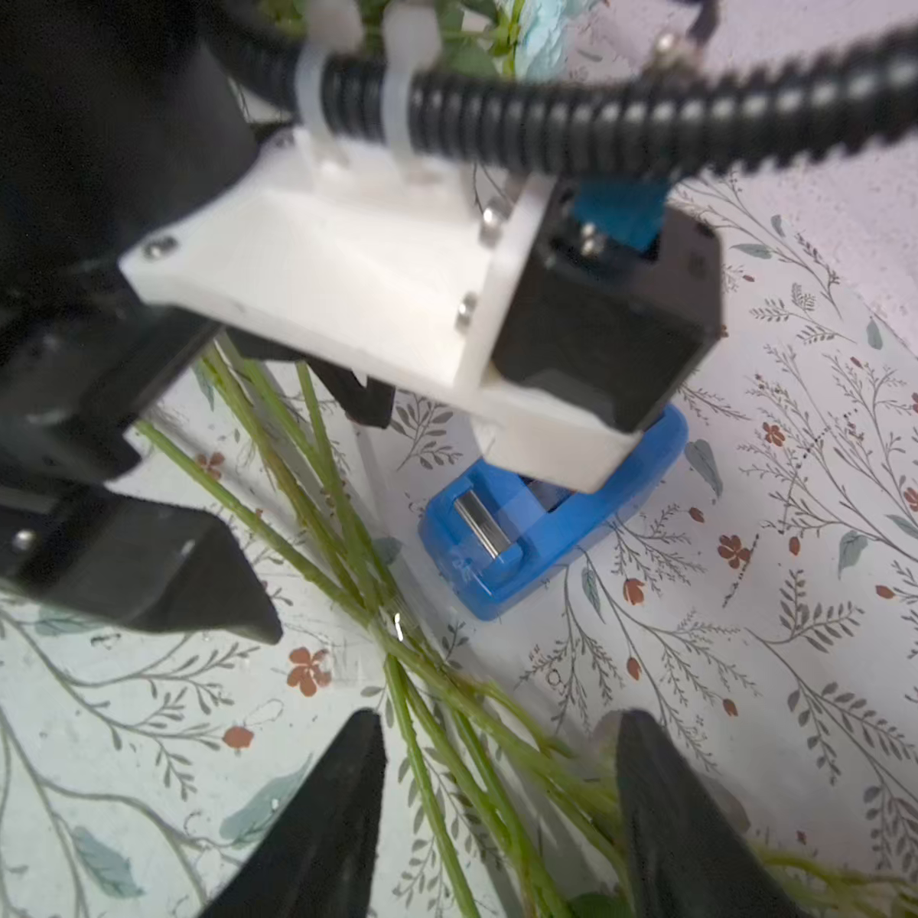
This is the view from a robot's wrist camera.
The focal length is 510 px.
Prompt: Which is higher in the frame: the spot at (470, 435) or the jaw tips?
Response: the spot at (470, 435)

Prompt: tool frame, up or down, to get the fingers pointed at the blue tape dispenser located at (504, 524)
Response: down

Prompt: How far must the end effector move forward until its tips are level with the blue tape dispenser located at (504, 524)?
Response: 102 millimeters

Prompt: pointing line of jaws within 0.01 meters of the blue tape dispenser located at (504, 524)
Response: no

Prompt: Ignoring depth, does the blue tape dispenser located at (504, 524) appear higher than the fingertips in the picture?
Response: yes

